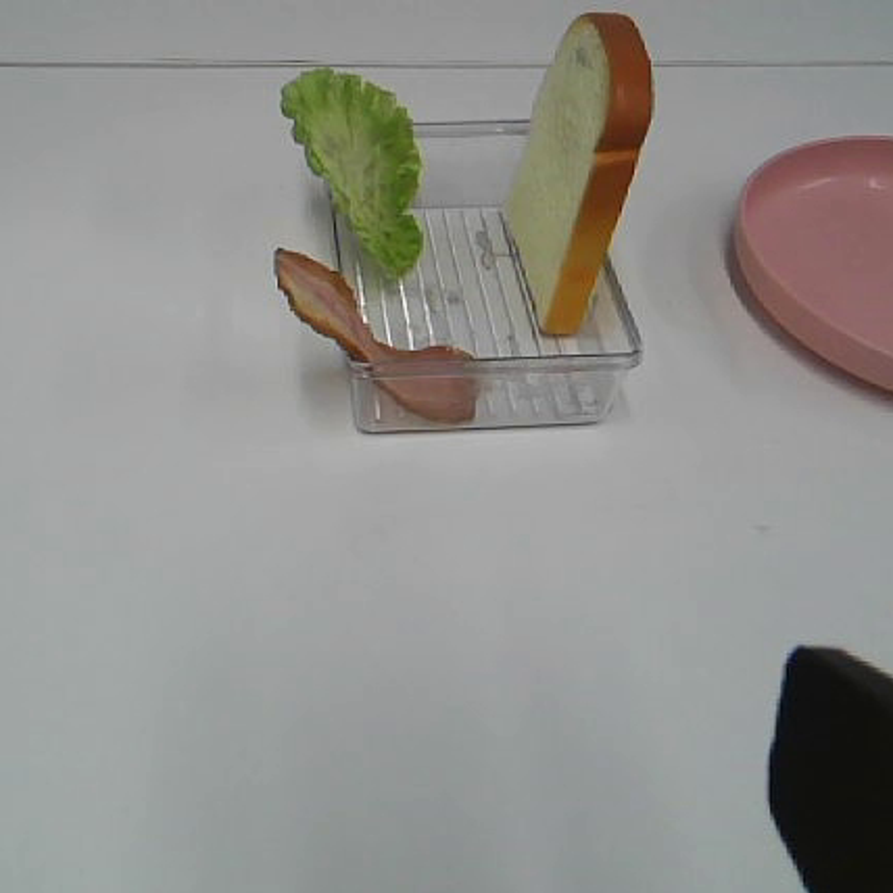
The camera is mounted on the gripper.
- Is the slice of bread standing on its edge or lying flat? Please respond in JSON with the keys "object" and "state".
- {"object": "slice of bread", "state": "standing on its edge"}
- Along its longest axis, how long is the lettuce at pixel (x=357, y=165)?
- Roughly 0.103 meters.
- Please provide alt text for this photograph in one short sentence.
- A clear plastic container holding bread, lettuce and bacon sits on a white surface near a pink dish.
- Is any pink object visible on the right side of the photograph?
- Yes, a pink dish.
